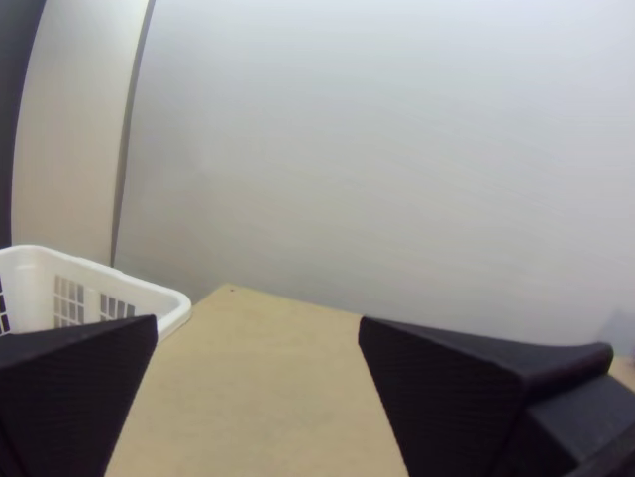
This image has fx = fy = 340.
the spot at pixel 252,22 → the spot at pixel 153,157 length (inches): 15.3
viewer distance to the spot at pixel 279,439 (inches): 9.2
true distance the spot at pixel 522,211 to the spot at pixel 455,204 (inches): 6.2
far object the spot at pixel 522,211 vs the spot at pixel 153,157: spot at pixel 153,157
